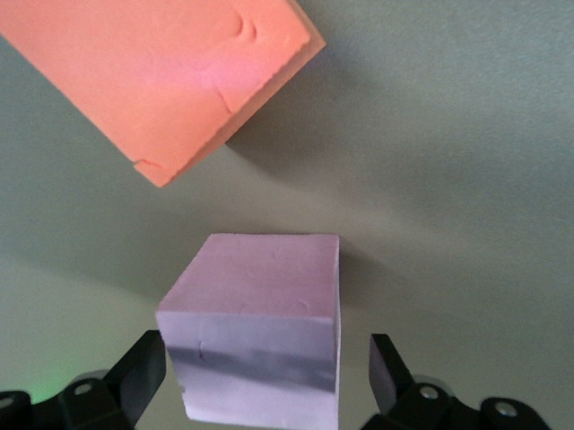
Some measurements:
Measure how far the orange block seen at (168, 75) is from the gripper's fingertips. Use a full sentence.
The orange block seen at (168, 75) lies roughly 0.127 m from the fingertips.

Is it an upward or downward move in the gripper's image to point at the pink block seen at (247, 320)? Use a full sentence.
Per the wrist feed, pointing the jaws at the pink block seen at (247, 320) needs a move up.

How far does the pink block seen at (247, 320) sit to either side of the jaws? Use a full sentence.
I need to move sideways to line up with the pink block seen at (247, 320), and the move is 0.004 m left.

Please tell me the depth of the pink block seen at (247, 320) as seen from the camera. Use a full sentence.
From the look of it, the pink block seen at (247, 320) is 0.118 m from the camera.

